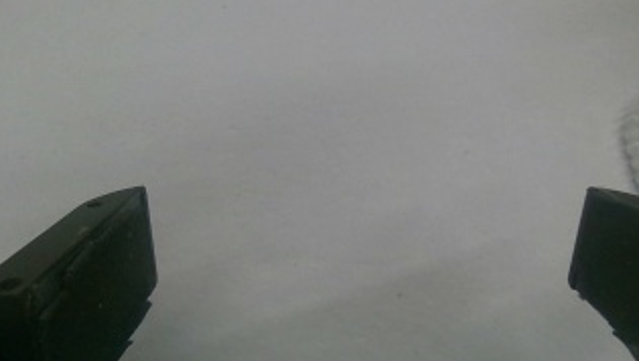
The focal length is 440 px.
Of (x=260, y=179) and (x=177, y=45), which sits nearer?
(x=260, y=179)

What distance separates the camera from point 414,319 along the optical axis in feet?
0.362

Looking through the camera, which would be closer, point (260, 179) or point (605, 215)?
point (605, 215)

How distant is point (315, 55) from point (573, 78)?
0.317 ft

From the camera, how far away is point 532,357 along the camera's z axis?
0.353 feet

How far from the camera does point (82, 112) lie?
137 mm

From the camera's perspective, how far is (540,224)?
0.129m

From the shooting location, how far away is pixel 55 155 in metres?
0.127

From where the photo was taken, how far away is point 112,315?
71mm

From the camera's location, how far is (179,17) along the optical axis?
6.50 inches

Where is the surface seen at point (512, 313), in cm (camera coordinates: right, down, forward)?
(5.0, 3.5, 11.3)

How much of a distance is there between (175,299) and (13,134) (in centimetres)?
7.4

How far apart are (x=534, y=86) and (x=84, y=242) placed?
15.5cm

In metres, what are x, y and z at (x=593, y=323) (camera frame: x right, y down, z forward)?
(0.072, 0.038, 0.114)

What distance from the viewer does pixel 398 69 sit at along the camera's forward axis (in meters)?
0.160

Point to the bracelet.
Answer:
(637, 136)

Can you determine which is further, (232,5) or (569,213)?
(232,5)
